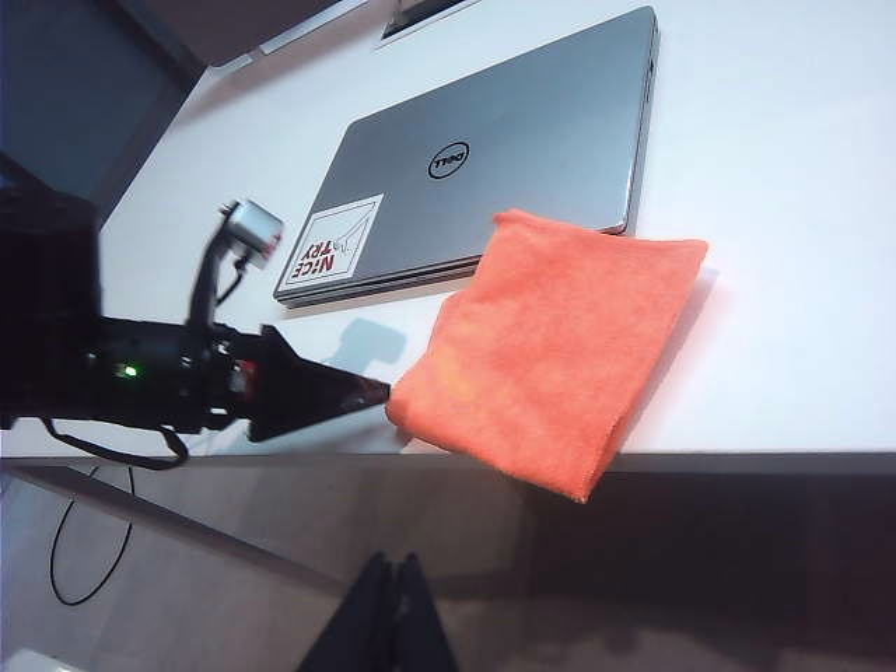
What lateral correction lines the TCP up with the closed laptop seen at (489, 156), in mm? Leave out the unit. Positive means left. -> -26
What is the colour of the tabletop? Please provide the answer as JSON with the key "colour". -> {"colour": "white"}
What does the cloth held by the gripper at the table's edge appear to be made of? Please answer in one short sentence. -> It appears to be made of a soft, fuzzy fabric, such as microfibre.
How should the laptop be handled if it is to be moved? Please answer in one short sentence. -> It should be kept closed, gripped securely by its sides and lifted level without pressing on the lid.
